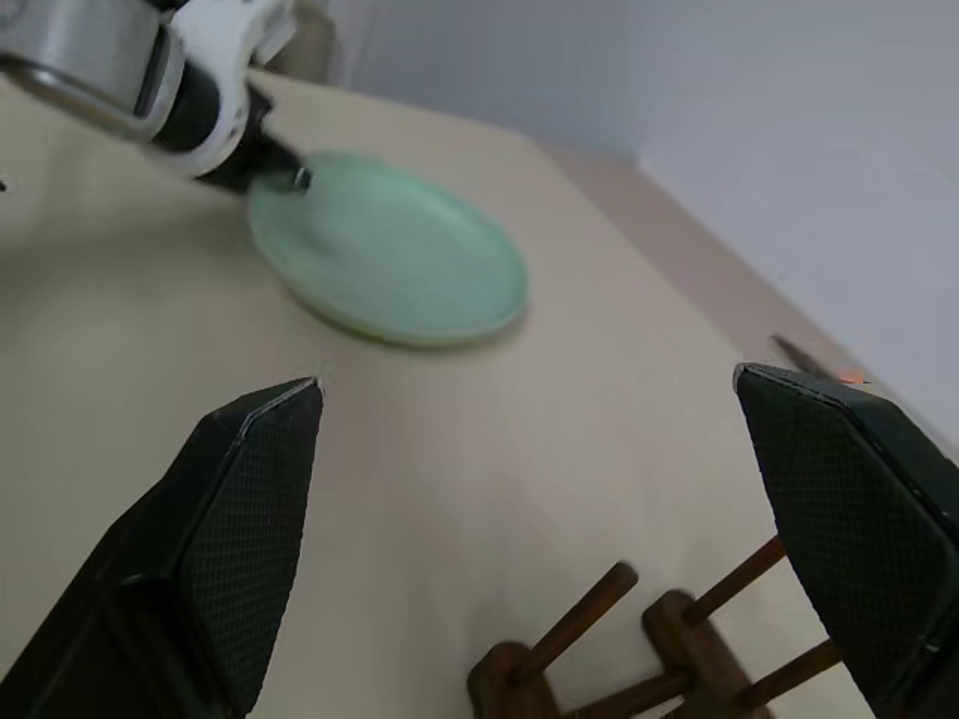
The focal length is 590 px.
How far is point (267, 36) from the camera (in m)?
0.310
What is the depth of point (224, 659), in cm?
6.5
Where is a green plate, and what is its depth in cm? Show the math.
Pixel: (381, 250)
Opposite edges: (252, 192), (517, 316)
Size in the image = √((517 - 252)² + (316 - 192)²) = 293 px
Real size ≈ 19.4 cm
Distance from the camera = focal length × real size / size in the image = 590 × 19.4 / 293 = 39.1 cm
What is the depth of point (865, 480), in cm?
6.9
